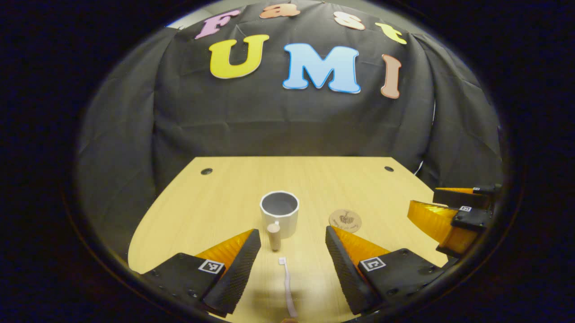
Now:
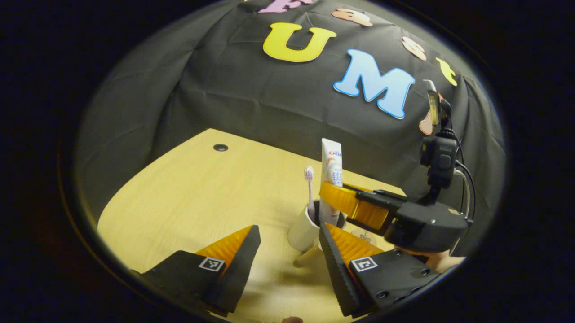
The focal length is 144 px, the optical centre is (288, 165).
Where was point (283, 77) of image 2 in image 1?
[236, 94]
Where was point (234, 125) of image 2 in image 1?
[214, 148]
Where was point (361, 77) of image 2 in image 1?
[305, 68]
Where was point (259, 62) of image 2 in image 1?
[213, 86]
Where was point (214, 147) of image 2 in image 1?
[201, 172]
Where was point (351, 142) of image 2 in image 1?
[319, 130]
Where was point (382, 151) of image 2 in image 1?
[354, 129]
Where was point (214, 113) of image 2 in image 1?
[194, 143]
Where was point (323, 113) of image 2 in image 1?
[282, 113]
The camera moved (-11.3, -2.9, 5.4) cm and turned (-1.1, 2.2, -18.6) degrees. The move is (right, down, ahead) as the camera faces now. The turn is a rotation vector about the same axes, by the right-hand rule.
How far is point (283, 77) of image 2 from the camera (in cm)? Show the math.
In image 1: (236, 94)
Lens distortion: too large to triangulate
Estimated depth ≈ 51.4 cm
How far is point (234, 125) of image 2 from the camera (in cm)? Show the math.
In image 1: (214, 148)
Lens distortion: too large to triangulate
Estimated depth ≈ 64.3 cm
